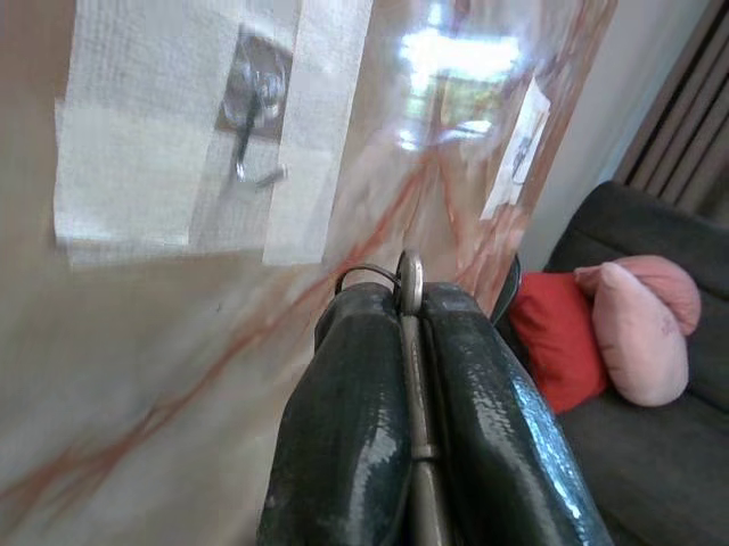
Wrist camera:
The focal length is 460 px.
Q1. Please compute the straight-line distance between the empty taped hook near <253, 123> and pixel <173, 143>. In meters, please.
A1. The 3D distance between the empty taped hook near <253, 123> and pixel <173, 143> comes to 0.025 m.

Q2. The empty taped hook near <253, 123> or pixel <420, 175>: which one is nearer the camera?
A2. Of pixel <420, 175> and the empty taped hook near <253, 123>, the one nearer the lens is the empty taped hook near <253, 123>.

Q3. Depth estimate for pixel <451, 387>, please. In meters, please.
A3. The distance from the camera to pixel <451, 387> comes out to 0.062 m.

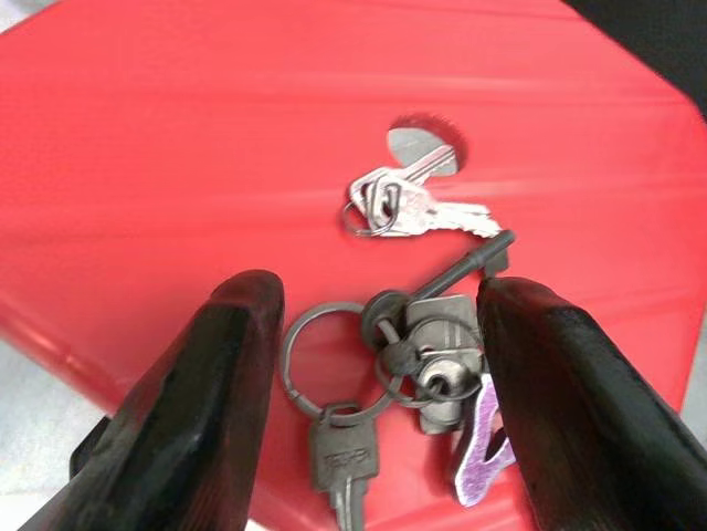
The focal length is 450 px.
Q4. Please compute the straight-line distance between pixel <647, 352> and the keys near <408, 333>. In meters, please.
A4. The 3D distance between pixel <647, 352> and the keys near <408, 333> comes to 0.100 m.

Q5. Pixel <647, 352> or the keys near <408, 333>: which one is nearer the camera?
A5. Of the keys near <408, 333> and pixel <647, 352>, the one nearer the lens is the keys near <408, 333>.

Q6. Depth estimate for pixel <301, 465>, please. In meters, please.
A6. The distance from the camera to pixel <301, 465> comes out to 0.119 m.

